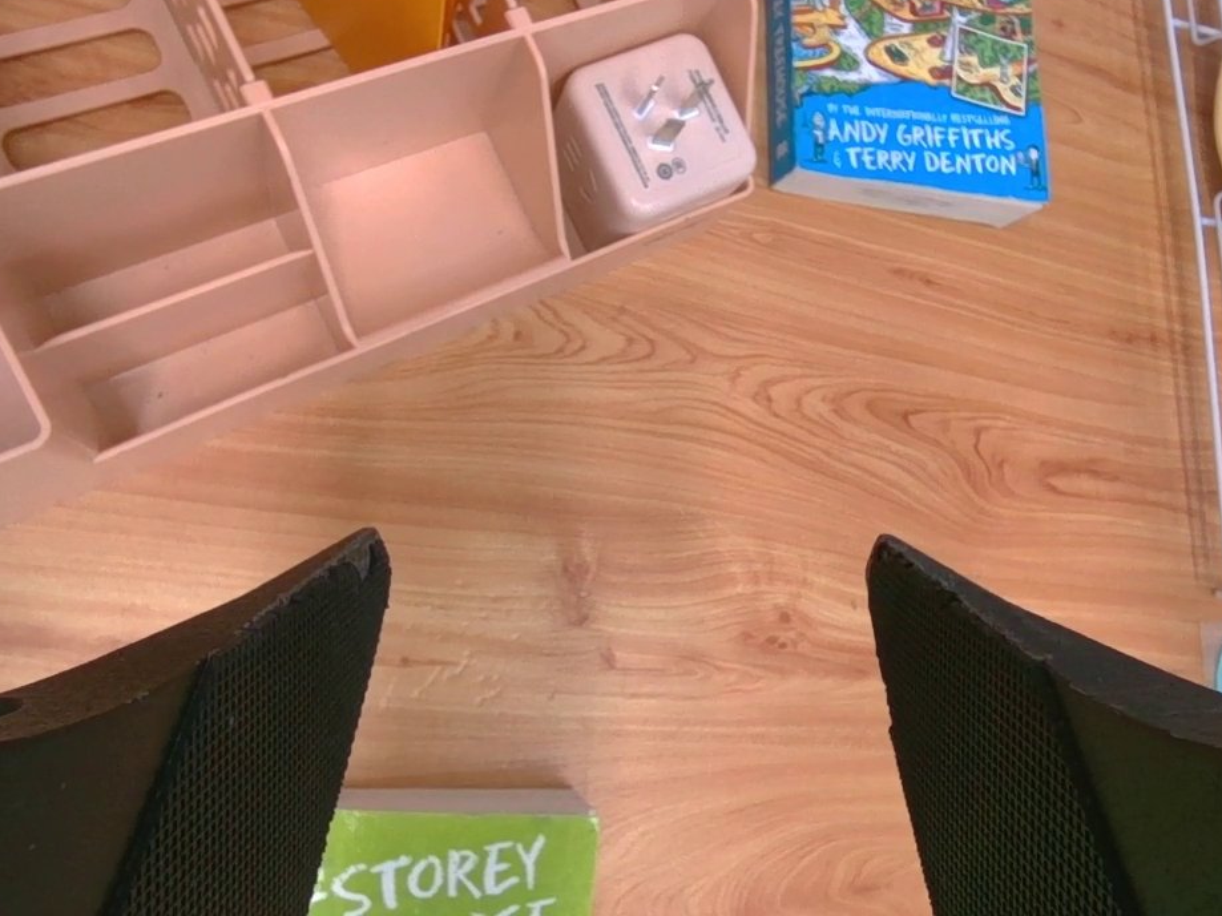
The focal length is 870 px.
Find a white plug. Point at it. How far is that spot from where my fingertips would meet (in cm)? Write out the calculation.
Where the fingertips would meet: at (624, 555), depth ≈ 14.9 cm
White plug: at (654, 142), depth ≈ 29.7 cm
Forward = object depth − fingertip depth = 29.7 − 14.9 = 14.8 cm
Right of the fingertips ≈ 1.0 cm
Down from the fingertips ≈ -12.3 cm
Distance = √(forward² + right² + down²) = √(14.8² + 1.0² + (-12.3)²) = 19.3 cm
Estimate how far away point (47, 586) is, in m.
0.276
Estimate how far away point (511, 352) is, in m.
0.337
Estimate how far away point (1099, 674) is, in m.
0.087
